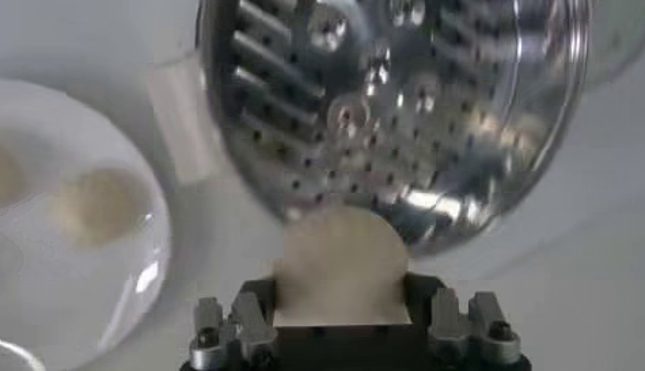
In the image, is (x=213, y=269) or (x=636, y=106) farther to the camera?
(x=636, y=106)

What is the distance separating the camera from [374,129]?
394mm

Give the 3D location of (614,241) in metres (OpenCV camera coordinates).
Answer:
(0.448, 0.085, 0.672)

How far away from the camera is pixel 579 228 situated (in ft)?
2.222

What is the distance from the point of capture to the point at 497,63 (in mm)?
415

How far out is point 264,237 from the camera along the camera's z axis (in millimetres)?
546

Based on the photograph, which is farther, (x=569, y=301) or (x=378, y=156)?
(x=569, y=301)

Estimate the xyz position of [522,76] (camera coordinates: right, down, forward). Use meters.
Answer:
(0.185, -0.101, 0.410)

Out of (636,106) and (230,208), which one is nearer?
(230,208)

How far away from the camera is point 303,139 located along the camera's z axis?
0.382 metres

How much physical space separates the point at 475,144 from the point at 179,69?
267 millimetres

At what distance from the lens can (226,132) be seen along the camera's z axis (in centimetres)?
29.6

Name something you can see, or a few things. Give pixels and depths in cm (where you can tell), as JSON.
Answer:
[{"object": "plate", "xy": [56, 320], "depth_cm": 49.2}, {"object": "bun", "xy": [341, 265]}, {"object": "tray", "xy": [395, 69], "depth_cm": 38.8}]

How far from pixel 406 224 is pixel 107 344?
1.198 feet

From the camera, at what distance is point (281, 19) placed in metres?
0.353

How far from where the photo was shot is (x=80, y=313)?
19.52 inches

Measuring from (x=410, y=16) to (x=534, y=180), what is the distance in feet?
0.564

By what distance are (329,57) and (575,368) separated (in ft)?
1.940
